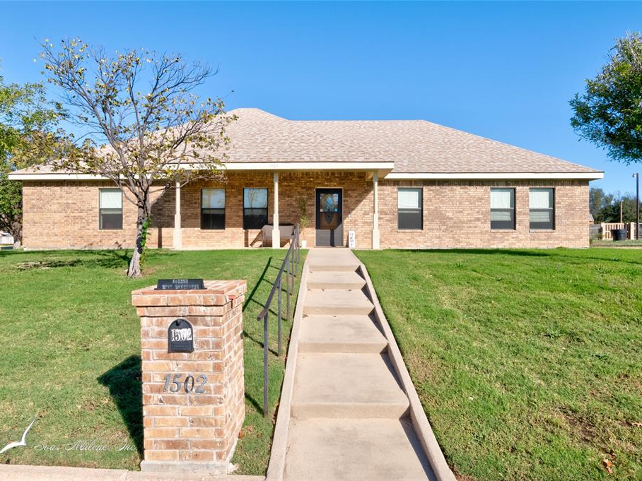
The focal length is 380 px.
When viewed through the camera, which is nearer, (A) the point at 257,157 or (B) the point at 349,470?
(B) the point at 349,470

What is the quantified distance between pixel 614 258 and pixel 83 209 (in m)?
17.9

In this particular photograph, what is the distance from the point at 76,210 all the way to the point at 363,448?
15.5m

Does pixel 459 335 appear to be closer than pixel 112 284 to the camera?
Yes

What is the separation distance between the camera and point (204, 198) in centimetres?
1455

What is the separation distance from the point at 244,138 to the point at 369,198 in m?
5.55

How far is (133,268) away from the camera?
27.1 ft

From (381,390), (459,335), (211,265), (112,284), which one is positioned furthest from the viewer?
(211,265)

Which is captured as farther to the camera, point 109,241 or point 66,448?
point 109,241

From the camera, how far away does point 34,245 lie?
48.1ft

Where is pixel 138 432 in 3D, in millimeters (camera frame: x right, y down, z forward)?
(-1580, 1659, 3208)

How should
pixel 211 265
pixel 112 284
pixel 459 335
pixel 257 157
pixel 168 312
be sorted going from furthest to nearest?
1. pixel 257 157
2. pixel 211 265
3. pixel 112 284
4. pixel 459 335
5. pixel 168 312

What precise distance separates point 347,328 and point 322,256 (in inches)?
191

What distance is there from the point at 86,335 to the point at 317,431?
3.54 meters

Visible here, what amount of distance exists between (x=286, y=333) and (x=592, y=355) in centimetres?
376

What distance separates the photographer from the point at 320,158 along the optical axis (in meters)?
12.7

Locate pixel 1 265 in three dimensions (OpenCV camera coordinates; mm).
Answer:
(-8386, 646, 9675)

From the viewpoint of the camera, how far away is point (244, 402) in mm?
3543

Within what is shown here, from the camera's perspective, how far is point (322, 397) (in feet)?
12.4

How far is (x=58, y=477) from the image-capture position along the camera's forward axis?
106 inches

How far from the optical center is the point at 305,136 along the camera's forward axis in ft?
49.5

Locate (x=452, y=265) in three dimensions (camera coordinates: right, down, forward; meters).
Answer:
(2.99, 0.58, 8.63)

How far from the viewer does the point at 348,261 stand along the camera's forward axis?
8938 mm
